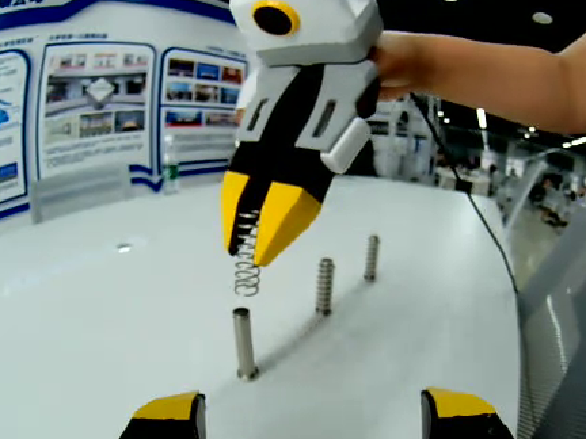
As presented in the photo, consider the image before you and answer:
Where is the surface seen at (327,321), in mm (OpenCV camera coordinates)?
(33, 99, 264)

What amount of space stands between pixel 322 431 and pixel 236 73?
2.95 m

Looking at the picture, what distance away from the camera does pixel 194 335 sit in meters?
0.23

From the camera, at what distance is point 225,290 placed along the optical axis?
0.32 meters

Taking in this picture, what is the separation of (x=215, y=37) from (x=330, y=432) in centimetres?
291.2

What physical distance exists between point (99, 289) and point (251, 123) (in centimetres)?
29.8

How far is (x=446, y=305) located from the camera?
288 millimetres

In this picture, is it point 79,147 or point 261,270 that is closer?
point 261,270

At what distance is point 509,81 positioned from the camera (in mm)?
171

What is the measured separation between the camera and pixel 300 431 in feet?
0.46

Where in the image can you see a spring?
(247, 267)

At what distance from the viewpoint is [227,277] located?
35.7 cm

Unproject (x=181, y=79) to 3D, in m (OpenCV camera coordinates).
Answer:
(-0.950, -1.225, 2.122)

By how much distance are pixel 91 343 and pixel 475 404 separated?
0.970 feet

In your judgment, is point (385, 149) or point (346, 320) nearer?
point (346, 320)

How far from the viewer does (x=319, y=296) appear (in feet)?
0.88

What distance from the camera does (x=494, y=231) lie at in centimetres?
61.7
